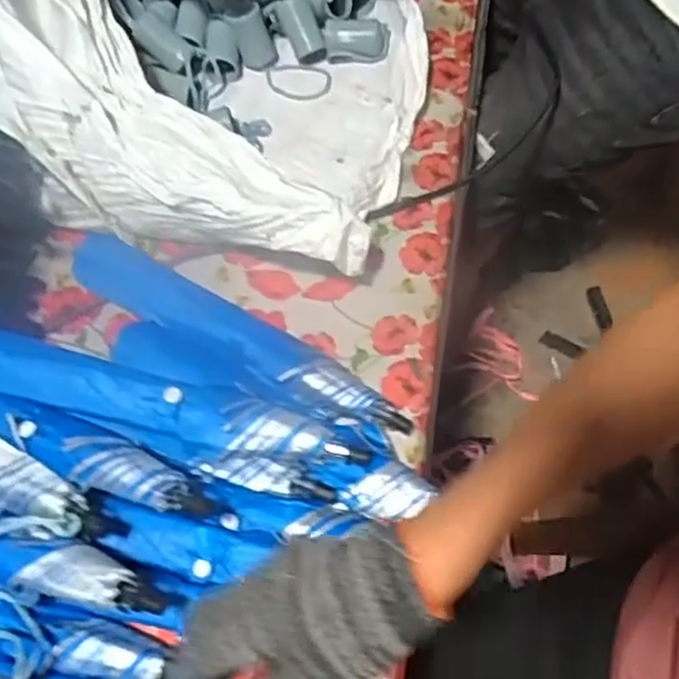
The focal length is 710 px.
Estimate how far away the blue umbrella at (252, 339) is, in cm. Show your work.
Edge pixels: (72, 253), (410, 422)
Actual size ~ 32.4 cm
Apparent size = sqrt((410 - 72)**2 + (422 - 253)**2) = 378 px
Depth = focal length * actual size / apparent size = 710 * 32.4 / 378 = 60.9 cm
